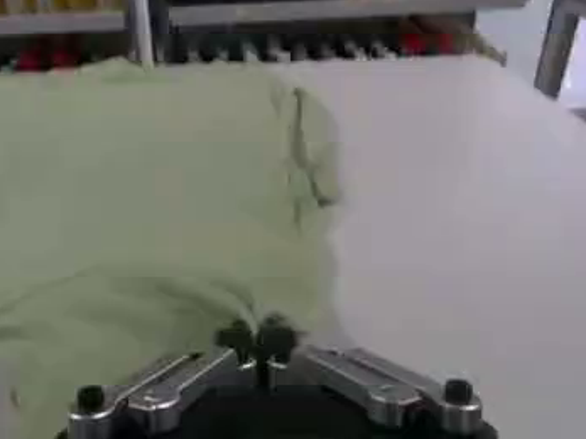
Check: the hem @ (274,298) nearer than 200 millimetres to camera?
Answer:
No.
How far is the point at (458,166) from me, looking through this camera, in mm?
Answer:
473
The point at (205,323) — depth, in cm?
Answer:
28.8
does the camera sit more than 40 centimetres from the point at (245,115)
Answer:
Yes.
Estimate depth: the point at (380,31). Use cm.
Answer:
161.8
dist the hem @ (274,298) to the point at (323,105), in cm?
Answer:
30.6
